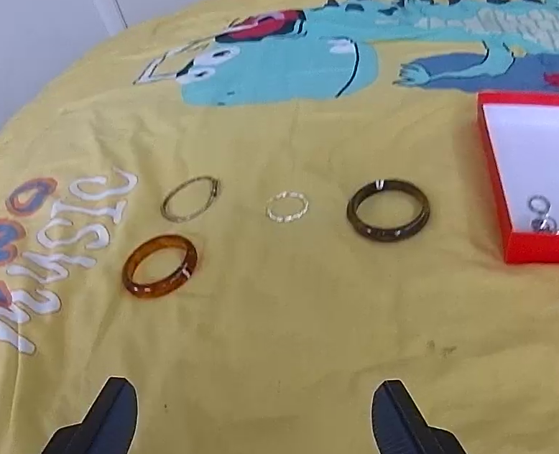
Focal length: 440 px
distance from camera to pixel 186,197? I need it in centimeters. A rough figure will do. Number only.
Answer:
48
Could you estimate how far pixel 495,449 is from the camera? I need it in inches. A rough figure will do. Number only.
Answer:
9
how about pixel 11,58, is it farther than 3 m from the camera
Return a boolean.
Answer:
False
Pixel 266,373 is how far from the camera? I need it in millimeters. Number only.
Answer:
298
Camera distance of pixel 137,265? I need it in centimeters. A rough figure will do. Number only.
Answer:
41
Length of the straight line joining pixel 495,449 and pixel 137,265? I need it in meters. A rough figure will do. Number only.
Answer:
0.35
